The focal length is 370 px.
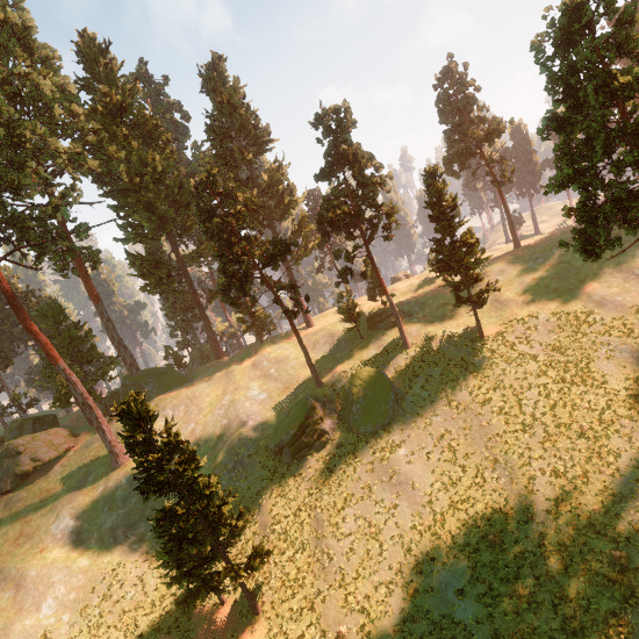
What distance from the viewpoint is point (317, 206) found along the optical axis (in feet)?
238

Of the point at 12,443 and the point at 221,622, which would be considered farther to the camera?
the point at 12,443

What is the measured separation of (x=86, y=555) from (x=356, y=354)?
30473 mm

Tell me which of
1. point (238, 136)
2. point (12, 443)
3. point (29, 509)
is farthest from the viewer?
point (238, 136)

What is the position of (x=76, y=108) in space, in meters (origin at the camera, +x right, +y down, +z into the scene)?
(-31.38, -27.16, 49.75)

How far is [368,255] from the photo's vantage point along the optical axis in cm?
3640

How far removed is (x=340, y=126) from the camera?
114ft

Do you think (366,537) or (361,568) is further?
(366,537)

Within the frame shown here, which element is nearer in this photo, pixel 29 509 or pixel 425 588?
pixel 425 588

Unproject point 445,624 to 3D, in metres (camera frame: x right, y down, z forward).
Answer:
(6.93, 16.75, 19.64)

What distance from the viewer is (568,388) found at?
89.1 feet

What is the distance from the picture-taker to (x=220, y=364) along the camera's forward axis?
5624cm

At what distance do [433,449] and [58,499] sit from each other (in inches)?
1437

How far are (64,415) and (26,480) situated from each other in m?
34.4

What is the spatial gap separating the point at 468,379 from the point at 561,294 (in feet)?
45.4

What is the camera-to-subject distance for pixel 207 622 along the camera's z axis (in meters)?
24.9

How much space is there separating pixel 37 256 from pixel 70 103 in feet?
82.3

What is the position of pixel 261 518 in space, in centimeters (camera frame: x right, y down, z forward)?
(-471, 1645, 3013)

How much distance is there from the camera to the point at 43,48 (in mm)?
52119

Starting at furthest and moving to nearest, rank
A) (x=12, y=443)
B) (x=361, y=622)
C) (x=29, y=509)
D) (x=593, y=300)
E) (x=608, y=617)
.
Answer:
(x=12, y=443) > (x=29, y=509) > (x=593, y=300) > (x=361, y=622) > (x=608, y=617)

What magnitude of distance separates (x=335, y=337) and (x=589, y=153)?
3187 centimetres

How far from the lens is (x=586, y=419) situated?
24.6 meters

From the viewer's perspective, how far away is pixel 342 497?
2744 cm
